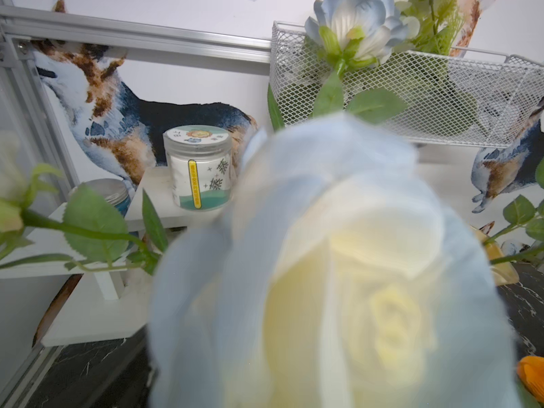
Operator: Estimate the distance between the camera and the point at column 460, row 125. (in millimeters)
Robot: 320
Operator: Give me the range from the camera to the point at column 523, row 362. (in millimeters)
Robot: 370
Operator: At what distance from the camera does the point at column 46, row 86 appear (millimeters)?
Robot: 384
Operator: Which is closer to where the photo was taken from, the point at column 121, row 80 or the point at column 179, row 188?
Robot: point at column 179, row 188
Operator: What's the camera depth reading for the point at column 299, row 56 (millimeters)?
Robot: 279
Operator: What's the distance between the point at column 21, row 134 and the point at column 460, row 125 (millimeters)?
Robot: 665
